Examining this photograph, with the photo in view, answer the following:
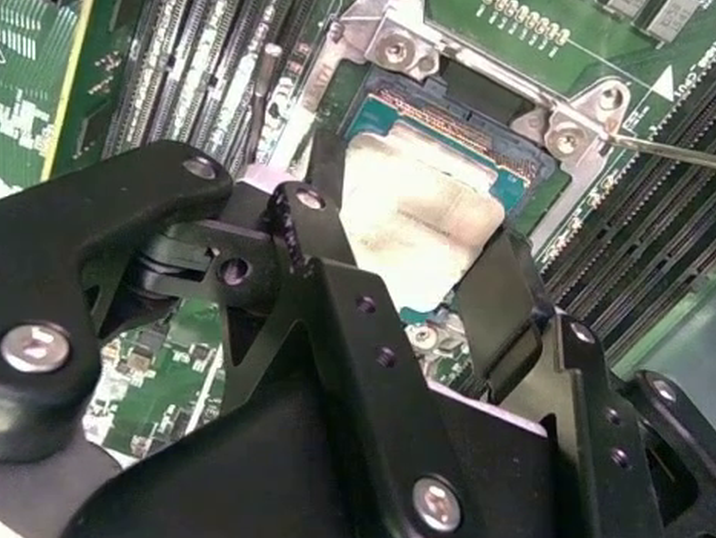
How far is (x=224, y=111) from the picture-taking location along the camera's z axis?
0.15m

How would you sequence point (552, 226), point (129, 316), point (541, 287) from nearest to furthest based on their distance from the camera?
1. point (129, 316)
2. point (541, 287)
3. point (552, 226)

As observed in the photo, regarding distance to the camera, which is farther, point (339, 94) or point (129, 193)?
point (339, 94)

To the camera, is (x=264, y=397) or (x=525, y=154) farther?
(x=525, y=154)

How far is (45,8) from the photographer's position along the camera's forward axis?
13.8 cm

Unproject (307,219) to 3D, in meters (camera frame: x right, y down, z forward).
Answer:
(-0.009, -0.009, 0.108)

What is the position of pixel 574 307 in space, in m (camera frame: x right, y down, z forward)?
(0.063, 0.011, 0.177)

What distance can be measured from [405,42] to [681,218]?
0.09 meters

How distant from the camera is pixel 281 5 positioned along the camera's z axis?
134 millimetres

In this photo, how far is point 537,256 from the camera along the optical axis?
0.17m

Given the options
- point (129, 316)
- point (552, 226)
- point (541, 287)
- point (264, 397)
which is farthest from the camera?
point (552, 226)

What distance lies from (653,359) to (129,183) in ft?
0.53

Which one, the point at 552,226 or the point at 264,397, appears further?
the point at 552,226

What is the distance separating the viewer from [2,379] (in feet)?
0.20

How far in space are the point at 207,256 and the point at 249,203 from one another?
17 mm

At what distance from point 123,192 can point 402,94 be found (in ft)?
0.24

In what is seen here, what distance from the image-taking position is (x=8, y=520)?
0.194ft

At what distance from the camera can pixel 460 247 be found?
155mm

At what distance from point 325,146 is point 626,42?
0.07 m

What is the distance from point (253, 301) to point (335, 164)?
0.04 m

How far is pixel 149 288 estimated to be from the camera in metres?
0.11

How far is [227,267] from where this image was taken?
0.11 m

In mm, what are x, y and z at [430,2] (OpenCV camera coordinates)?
(16, -59, 132)
